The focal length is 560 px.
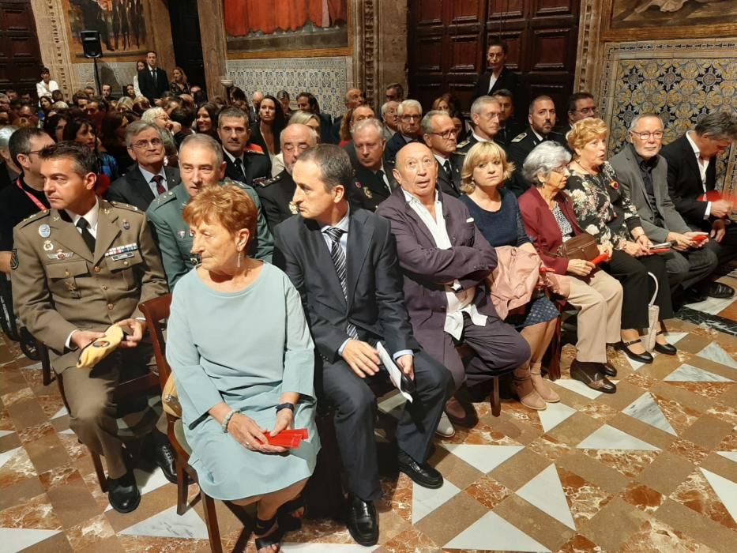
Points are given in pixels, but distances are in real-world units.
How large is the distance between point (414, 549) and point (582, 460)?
1.11 metres

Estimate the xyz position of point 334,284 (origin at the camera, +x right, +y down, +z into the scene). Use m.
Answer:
(-0.16, 0.04, 2.70)

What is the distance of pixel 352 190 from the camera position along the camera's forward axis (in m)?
3.96

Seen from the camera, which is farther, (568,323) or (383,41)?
(383,41)

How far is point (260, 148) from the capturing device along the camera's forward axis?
528cm

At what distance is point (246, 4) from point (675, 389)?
10.5m

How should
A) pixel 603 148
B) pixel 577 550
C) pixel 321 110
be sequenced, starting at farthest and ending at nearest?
pixel 321 110 → pixel 603 148 → pixel 577 550

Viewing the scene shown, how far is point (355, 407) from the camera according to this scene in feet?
8.03

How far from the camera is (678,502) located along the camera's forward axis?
2658 mm

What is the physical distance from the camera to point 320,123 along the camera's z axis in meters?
6.06

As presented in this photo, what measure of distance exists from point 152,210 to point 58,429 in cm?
147

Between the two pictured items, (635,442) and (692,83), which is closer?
(635,442)

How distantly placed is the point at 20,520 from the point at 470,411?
7.92ft

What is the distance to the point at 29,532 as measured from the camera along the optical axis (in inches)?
101

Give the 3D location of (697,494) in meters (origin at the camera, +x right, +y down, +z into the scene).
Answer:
(1.60, 1.06, 2.71)

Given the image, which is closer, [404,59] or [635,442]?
[635,442]

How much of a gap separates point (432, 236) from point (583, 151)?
1.63 meters

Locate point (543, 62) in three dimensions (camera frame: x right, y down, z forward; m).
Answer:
(2.25, -2.77, 7.19)

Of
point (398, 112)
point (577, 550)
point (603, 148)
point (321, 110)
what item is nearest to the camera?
point (577, 550)

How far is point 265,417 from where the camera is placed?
2246mm

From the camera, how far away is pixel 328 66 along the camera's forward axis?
952cm

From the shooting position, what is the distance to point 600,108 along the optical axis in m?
6.37

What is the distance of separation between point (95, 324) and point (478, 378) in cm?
209
